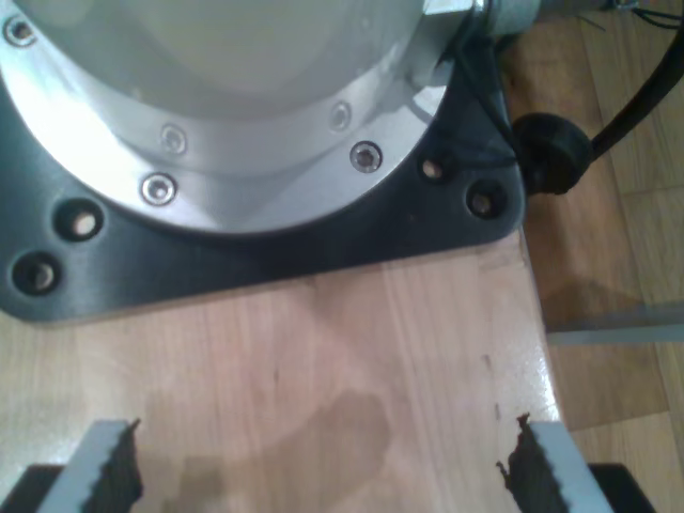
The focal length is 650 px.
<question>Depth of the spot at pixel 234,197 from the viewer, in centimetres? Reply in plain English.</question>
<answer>The distance between the lens and the spot at pixel 234,197 is 14.8 cm.</answer>
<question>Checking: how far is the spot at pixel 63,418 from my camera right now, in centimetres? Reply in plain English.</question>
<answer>The depth of the spot at pixel 63,418 is 17.1 cm.</answer>
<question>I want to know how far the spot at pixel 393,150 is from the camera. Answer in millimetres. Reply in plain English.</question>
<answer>The spot at pixel 393,150 is at a depth of 167 mm.</answer>
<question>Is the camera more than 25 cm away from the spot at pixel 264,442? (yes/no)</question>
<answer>no</answer>
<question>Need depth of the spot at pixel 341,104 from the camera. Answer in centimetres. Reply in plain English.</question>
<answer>From the lens, the spot at pixel 341,104 is about 10.5 cm away.</answer>
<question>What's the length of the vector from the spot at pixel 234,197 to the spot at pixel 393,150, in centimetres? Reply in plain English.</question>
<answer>Taking depth into account, the spot at pixel 234,197 and the spot at pixel 393,150 are 4.4 cm apart.</answer>
